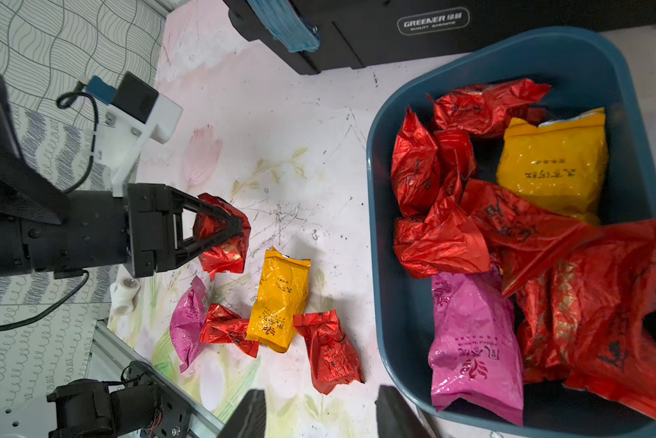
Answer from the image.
If the image were cropped to keep only x < width / 2, would the part of the blue box @ (567, 57) be cut out?
Answer:
yes
Would a small pan to the left move the blue box @ (567, 57) closer to the edge of the picture?
Answer:
yes
